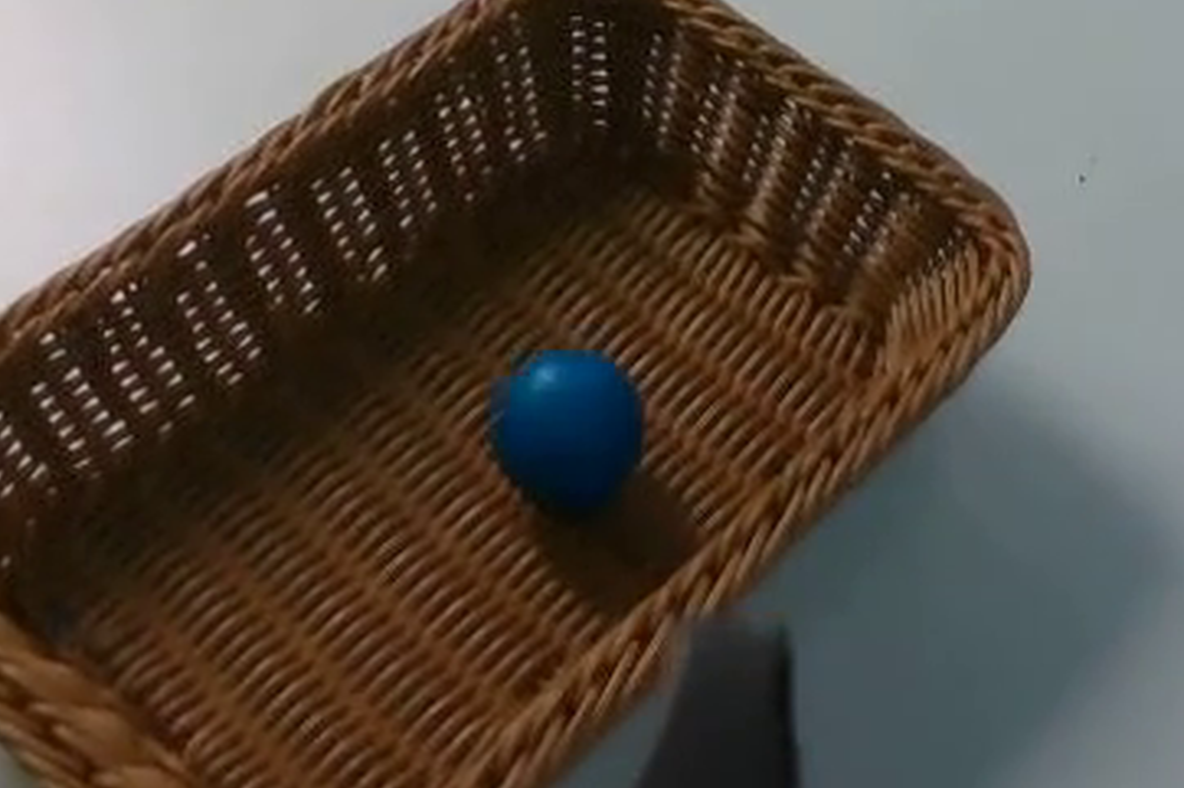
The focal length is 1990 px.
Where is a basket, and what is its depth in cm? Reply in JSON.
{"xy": [191, 518], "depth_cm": 56.3}
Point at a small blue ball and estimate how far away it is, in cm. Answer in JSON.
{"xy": [570, 420], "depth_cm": 54.1}
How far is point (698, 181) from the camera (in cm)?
64.5
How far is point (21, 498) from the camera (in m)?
0.547
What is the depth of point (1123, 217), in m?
0.665
